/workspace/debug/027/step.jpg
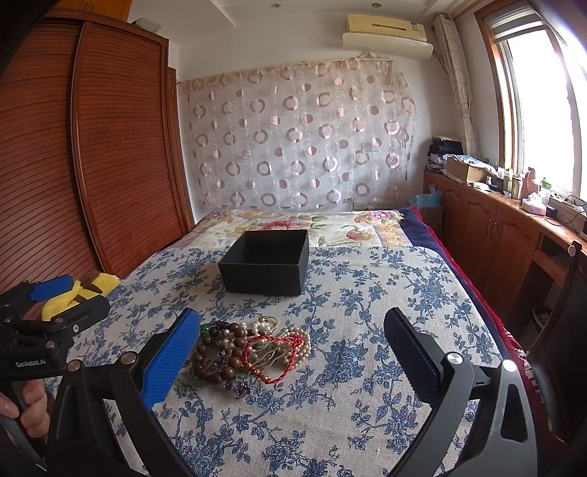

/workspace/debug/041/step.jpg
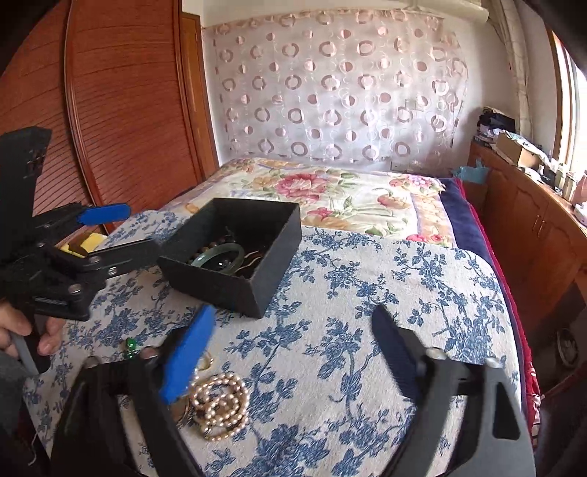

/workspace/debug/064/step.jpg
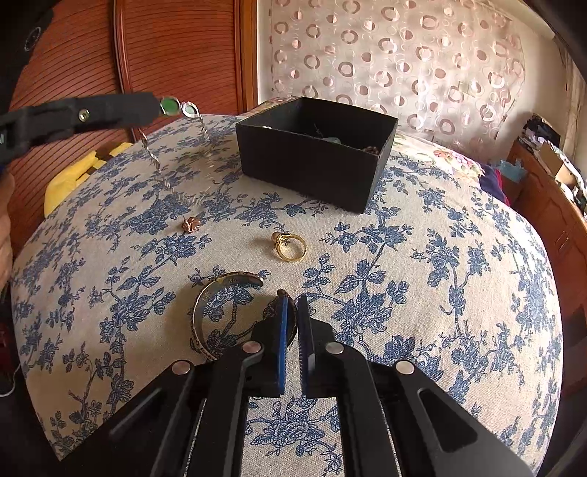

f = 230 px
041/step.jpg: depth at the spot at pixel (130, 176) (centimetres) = 83.0
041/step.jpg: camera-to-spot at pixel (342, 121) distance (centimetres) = 170.6
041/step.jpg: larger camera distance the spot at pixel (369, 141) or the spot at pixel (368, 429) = spot at pixel (369, 141)
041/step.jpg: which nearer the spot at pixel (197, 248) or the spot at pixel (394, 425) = spot at pixel (394, 425)
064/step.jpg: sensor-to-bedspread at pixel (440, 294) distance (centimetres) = 13.4
